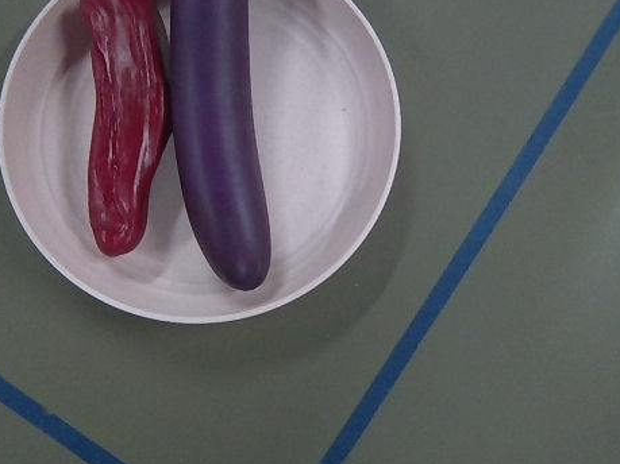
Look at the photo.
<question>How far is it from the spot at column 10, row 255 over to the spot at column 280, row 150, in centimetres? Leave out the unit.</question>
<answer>15.1</answer>
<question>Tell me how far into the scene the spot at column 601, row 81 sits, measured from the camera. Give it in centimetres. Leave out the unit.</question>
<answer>34.5</answer>
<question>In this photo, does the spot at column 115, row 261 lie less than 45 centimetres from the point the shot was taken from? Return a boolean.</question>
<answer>true</answer>
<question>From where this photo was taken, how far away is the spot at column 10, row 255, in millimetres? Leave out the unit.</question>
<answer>325</answer>
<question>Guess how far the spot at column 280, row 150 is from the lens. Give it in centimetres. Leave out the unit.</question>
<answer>33.0</answer>
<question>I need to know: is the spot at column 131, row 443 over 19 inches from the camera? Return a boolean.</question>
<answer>false</answer>
